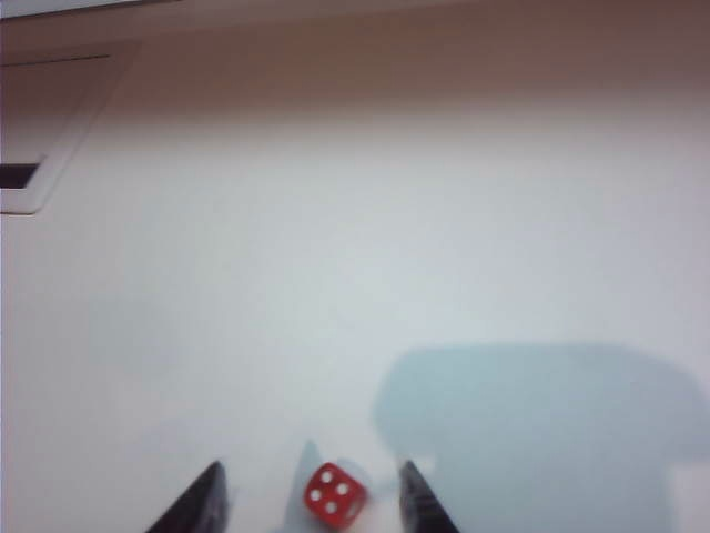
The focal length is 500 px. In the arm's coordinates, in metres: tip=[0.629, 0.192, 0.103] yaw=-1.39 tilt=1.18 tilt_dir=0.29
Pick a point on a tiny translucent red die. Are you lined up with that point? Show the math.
Tiny translucent red die: at (333, 495)
Going straight down, the gripper lands at: (364, 501)
Error right in the image ≈ -0.008 m
Error up in the image ≈ 0.000 m
Image right, in the arm's axes = (cos(yaw), sin(yaw)) = (cos(-1.39), sin(-1.39)) = (0.180, -0.984)
Image up, in the arm's axes = (-sin(yaw), cos(yaw)) = (0.984, 0.180)
Move = error right · image right + error up · image up = -0.008 · (0.180, -0.984) + 0.000 · (0.984, 0.180) = (-0.001, 0.008) m
Target = tip + move = (0.629, 0.192) + (-0.001, 0.008) = (0.628, 0.200) m
Distance to move = √((-0.001)² + 0.008²) = 0.008 m
Lined up (within 0.02 m)? 0.008 < 0.02, so yes
